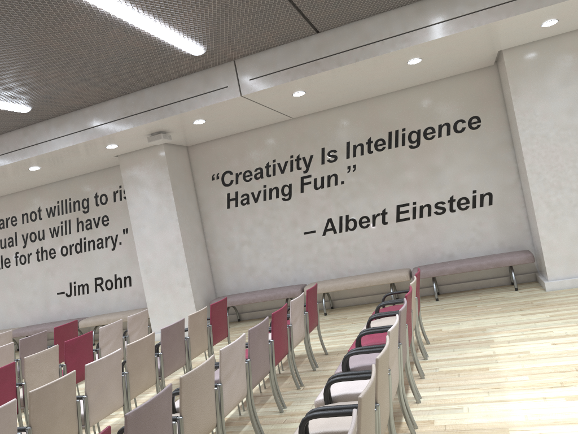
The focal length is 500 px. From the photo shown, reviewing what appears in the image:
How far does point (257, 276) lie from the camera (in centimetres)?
951

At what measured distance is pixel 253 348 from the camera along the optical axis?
13.7 ft

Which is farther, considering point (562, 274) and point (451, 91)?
point (451, 91)

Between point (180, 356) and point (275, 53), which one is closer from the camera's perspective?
point (180, 356)

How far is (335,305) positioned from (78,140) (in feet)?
16.7

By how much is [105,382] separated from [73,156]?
545 cm

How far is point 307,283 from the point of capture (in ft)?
30.2

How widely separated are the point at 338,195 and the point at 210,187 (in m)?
2.54

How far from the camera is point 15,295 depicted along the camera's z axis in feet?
37.4

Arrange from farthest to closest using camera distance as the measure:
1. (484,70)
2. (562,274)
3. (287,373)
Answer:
(484,70) > (562,274) > (287,373)

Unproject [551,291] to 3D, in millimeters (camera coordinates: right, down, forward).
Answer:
(3723, 1045, 7092)

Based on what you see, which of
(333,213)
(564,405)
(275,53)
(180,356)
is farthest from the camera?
(333,213)

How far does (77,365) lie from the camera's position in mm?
5591

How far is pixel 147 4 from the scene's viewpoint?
15.7 ft

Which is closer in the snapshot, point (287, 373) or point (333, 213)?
point (287, 373)

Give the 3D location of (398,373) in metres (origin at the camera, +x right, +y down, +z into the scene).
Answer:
(0.77, 1.10, 3.53)

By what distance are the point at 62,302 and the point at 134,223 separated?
320 centimetres

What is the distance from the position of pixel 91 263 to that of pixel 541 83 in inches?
356

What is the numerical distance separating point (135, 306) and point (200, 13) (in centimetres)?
692

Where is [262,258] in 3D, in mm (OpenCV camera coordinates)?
(-496, 775, 9455)

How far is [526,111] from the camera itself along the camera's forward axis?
281 inches

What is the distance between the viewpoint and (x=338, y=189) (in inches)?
351

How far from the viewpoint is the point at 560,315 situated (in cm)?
588
